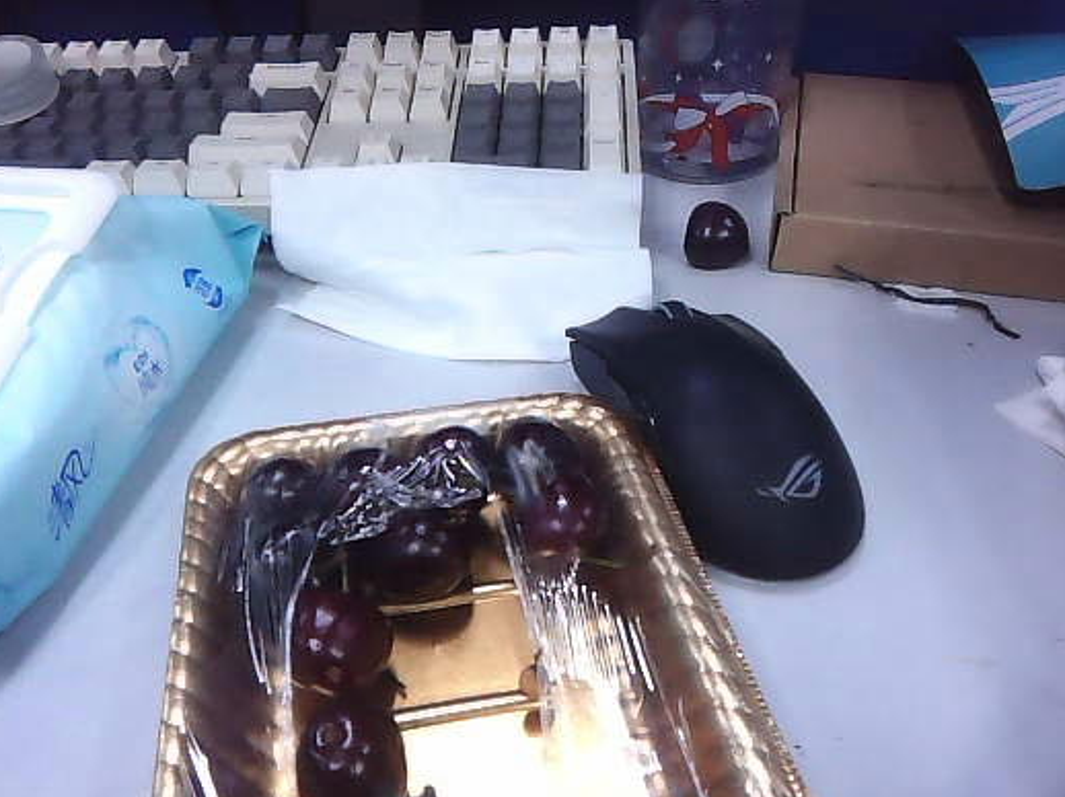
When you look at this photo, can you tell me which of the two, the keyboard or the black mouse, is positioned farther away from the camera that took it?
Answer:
The keyboard
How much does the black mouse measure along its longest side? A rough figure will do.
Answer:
107 mm
